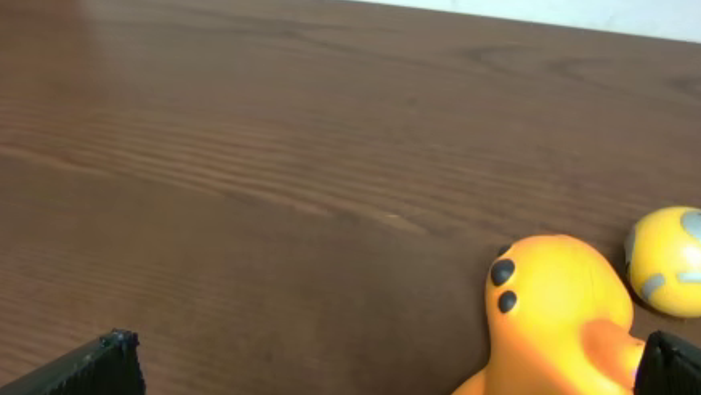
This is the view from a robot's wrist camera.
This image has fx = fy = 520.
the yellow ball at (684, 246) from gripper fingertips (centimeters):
21.9
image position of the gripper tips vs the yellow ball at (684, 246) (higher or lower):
lower
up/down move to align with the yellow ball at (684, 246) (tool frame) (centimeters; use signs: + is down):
7.0
